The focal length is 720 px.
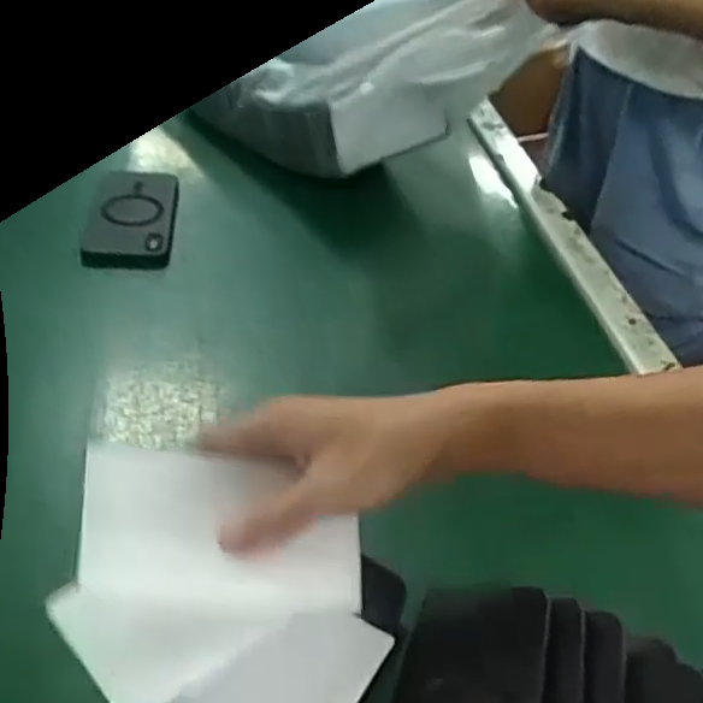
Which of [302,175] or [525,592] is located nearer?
[525,592]

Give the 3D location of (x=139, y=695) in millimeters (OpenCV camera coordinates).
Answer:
(-90, 146, 307)

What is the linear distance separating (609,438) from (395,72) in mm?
423

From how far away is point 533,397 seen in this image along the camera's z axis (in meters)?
0.33

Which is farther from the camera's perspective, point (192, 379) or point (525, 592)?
point (192, 379)

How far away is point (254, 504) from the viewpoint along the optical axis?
0.34 metres

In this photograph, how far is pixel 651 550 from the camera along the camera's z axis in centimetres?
48.1

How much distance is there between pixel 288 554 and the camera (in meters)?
0.34

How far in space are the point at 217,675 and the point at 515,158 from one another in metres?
0.86

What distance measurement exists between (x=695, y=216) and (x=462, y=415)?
1.740ft

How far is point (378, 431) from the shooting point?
1.085 ft

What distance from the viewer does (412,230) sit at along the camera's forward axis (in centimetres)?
86.2

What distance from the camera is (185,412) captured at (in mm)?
503

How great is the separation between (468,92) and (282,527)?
0.53 m

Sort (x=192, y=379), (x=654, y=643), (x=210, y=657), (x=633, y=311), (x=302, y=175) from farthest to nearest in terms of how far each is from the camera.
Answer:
(x=302, y=175) → (x=633, y=311) → (x=192, y=379) → (x=654, y=643) → (x=210, y=657)

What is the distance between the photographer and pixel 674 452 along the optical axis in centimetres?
31.5

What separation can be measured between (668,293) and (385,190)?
0.33 meters

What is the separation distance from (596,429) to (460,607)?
128 millimetres

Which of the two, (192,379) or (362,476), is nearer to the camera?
(362,476)

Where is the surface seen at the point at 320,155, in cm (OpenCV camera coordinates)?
(-3.0, -19.3, 71.2)

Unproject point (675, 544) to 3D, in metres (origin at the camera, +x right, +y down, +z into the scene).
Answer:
(0.212, 0.126, 0.472)

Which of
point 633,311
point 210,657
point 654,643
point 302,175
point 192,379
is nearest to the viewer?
point 210,657

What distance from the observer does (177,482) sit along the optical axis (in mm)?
335
